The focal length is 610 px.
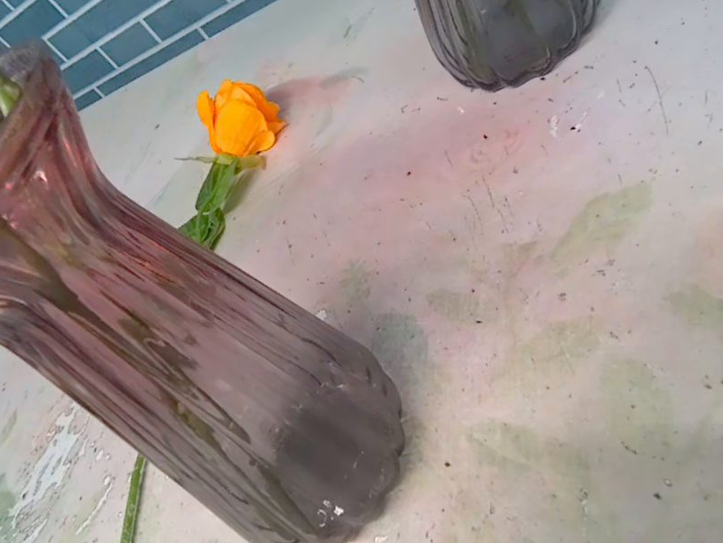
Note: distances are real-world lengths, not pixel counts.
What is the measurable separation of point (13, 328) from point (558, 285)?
235 millimetres

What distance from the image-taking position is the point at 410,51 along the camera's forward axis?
1.581ft

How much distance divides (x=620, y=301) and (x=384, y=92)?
0.837 ft

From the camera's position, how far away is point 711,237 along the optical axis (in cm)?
27.5

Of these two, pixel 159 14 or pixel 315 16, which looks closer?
pixel 315 16

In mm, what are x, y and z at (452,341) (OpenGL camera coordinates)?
(46, -35, -316)

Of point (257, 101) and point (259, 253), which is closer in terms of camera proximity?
point (259, 253)

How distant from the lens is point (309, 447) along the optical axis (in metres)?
0.247

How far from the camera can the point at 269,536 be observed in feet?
0.875

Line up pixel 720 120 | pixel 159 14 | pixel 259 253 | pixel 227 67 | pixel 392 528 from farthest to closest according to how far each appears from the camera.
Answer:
pixel 159 14
pixel 227 67
pixel 259 253
pixel 720 120
pixel 392 528

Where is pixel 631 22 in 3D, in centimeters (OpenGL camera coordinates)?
(15.5, 13.4, -37.1)

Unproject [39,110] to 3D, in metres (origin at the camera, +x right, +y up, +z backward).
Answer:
(-0.086, 0.039, -0.159)

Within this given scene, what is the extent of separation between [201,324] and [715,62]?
0.931 feet

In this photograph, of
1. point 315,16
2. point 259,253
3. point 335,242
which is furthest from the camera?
point 315,16

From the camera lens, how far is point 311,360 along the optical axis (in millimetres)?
252

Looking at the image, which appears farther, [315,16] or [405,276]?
[315,16]

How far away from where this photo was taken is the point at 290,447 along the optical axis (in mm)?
242

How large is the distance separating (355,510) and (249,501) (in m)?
0.050

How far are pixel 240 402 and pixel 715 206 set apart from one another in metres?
0.222

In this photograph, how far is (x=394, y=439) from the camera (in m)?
0.282

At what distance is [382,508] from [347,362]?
0.231ft

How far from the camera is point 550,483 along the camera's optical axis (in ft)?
0.828

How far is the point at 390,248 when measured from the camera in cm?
37.8
